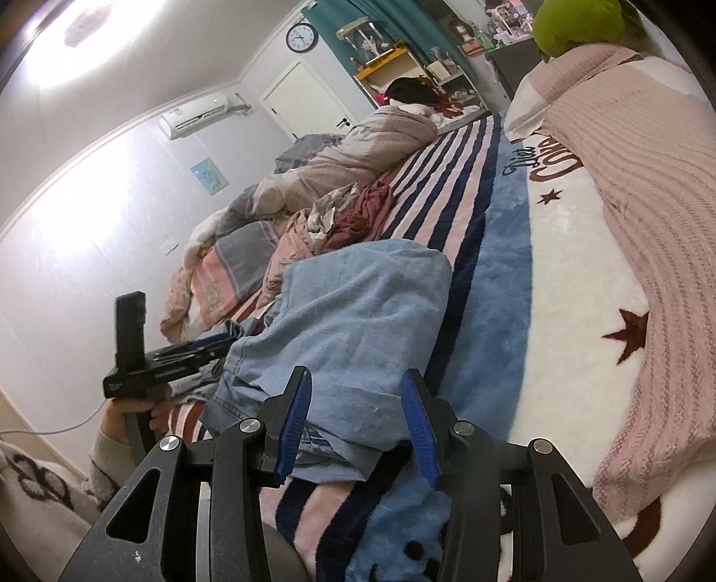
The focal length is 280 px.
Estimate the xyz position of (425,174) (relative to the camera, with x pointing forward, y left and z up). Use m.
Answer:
(0.717, -0.213, 0.375)

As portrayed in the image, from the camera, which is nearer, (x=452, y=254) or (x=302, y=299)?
(x=302, y=299)

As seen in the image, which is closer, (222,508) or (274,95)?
(222,508)

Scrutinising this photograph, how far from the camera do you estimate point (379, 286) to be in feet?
0.71

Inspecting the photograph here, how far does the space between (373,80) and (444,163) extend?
237.9cm

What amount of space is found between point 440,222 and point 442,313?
264 millimetres

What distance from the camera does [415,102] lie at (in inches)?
59.55

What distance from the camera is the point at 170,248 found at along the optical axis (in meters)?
2.10

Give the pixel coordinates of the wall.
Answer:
(90, 201)

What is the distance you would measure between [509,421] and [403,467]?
0.08 meters

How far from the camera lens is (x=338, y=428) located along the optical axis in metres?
0.16

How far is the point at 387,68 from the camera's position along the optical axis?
77.69 inches

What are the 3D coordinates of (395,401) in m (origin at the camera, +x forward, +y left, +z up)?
(0.161, -0.027, -0.060)

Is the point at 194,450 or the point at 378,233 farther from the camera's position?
the point at 378,233

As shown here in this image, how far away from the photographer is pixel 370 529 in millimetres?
136

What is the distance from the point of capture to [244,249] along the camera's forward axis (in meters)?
0.84

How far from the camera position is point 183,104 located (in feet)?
6.83

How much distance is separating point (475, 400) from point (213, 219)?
1077 millimetres
